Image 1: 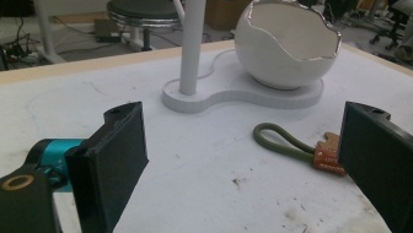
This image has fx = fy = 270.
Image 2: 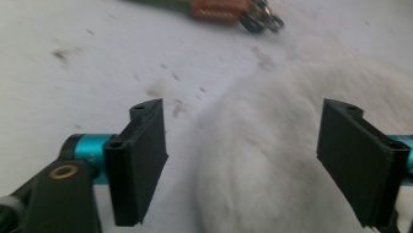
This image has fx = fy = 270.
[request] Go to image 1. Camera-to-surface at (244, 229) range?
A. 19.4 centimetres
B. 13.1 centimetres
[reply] A
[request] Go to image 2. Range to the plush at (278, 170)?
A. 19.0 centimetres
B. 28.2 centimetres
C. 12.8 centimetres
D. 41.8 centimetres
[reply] C
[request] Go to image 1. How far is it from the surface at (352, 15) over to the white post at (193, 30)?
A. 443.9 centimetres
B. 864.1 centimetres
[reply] A
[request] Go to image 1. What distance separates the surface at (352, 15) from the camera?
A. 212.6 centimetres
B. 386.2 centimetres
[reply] B
